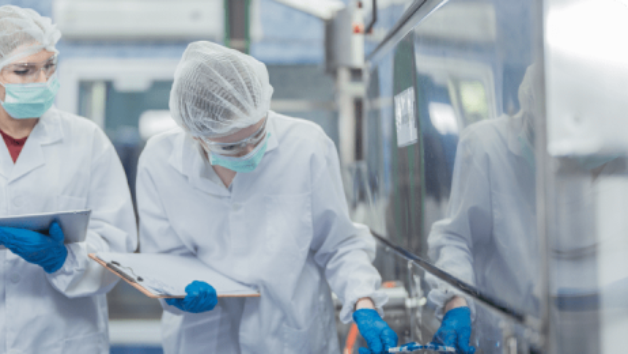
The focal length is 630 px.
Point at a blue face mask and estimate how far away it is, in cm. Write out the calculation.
Position in the image: (29, 98)
Edges: (3, 106), (59, 89)
Span in the image = √((59 - 3)² + (106 - 89)²) = 59 px
Actual span ≈ 11.3 cm
Depth = focal length · actual span / span in the image = 630 · 11.3 / 59 = 120.7 cm
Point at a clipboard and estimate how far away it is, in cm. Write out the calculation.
Position in the image: (169, 274)
Edges: (89, 256), (258, 292)
Span in the image = √((258 - 89)² + (292 - 256)²) = 173 px
Actual span ≈ 31.4 cm
Depth = focal length · actual span / span in the image = 630 · 31.4 / 173 = 114.3 cm
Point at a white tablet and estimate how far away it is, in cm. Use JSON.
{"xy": [30, 223], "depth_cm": 112.9}
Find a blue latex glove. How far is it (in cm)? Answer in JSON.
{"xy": [33, 245], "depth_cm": 113.5}
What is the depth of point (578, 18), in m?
0.726
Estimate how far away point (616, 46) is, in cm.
72.8
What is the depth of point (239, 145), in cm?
112.1
